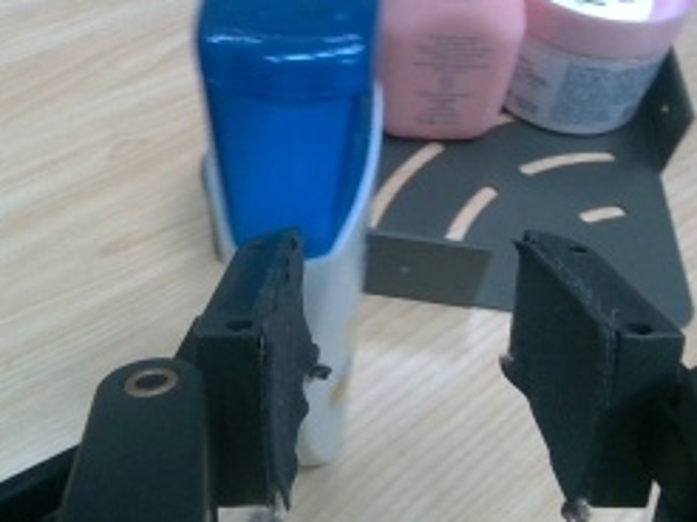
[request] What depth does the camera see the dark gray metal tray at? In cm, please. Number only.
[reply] 29.9
